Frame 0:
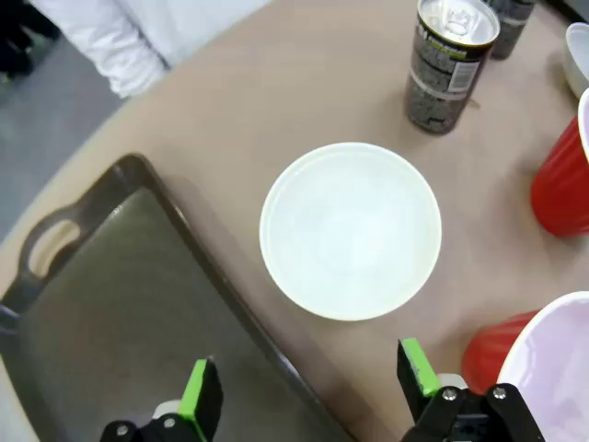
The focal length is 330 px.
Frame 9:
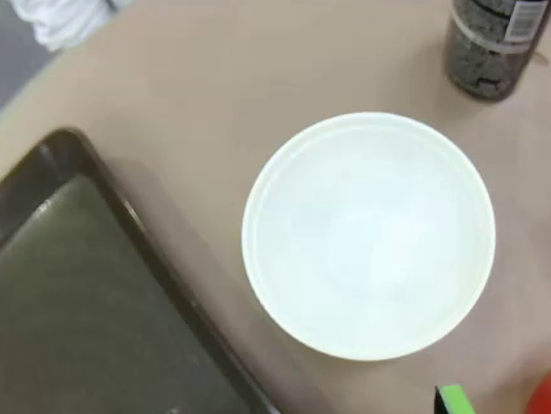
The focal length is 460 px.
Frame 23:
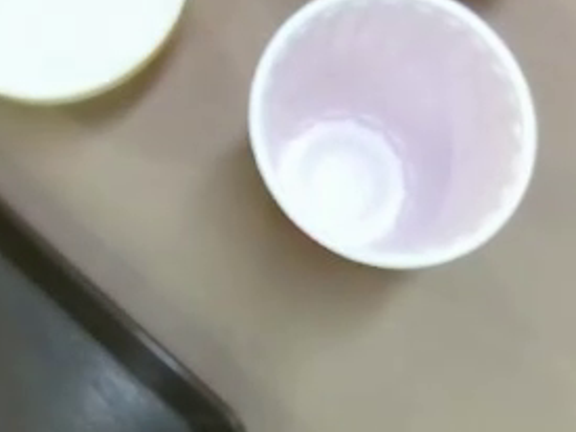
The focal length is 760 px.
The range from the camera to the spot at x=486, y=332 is fourteen inches.
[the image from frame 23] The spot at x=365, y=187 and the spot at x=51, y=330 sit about six inches from each other.
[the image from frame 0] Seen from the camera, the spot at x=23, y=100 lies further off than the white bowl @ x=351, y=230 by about forty-seven inches.
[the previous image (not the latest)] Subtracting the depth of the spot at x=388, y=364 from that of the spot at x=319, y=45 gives two inches.
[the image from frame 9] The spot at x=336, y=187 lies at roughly nine inches from the camera.
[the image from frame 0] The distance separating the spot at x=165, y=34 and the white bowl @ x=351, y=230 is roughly fifteen inches.
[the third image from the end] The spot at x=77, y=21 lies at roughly thirteen inches from the camera.
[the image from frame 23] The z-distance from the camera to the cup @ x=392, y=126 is thirteen inches.
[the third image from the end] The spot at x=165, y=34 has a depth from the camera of sixteen inches.
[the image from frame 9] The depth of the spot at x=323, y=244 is nine inches.
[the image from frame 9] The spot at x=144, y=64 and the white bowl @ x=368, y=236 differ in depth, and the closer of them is the white bowl @ x=368, y=236.
